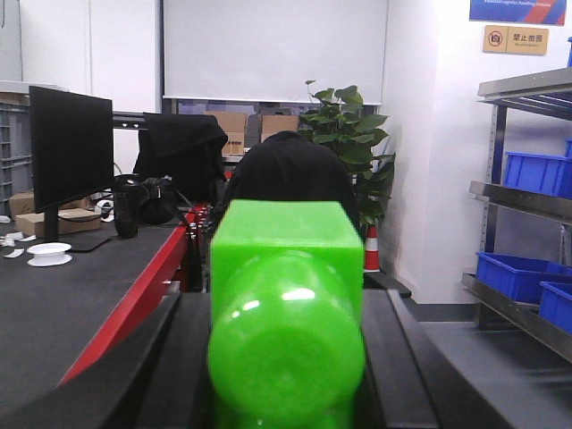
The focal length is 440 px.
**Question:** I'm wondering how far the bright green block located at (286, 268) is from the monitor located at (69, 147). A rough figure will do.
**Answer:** 1.6 m.

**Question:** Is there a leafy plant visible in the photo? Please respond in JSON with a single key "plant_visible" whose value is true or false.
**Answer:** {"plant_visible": true}

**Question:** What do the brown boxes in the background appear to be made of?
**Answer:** Cardboard

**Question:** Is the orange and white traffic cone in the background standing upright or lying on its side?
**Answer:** The traffic cone is standing upright.

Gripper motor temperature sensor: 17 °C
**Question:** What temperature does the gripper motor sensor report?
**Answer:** The gripper motor sensor reports a temperature of 17 °C.

